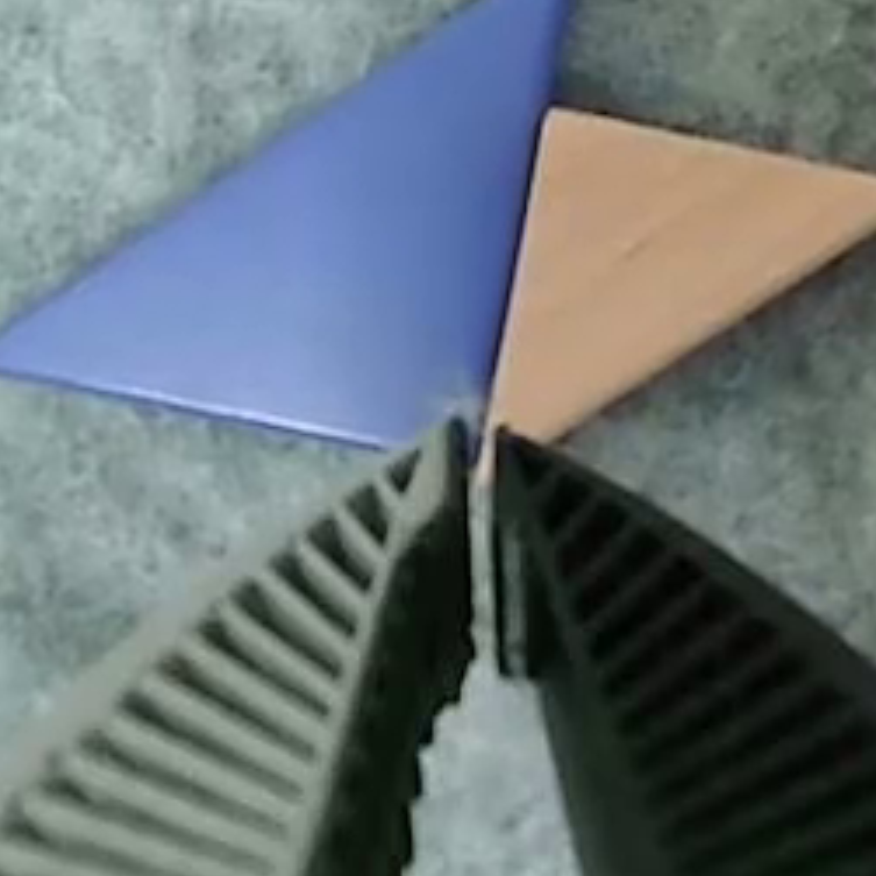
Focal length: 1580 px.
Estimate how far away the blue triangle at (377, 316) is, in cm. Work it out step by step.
Real size ≈ 2.6 cm
Edges: (264, 149), (446, 418)
Apparent size = sqrt((446 - 264)^2 + (418 - 149)^2) = 325 px
Distance from the camera = focal length * real size / apparent size = 1580 * 2.6 / 325 = 12.6 cm
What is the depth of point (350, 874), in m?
0.088
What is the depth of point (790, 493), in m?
0.136
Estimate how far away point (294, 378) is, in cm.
12.9
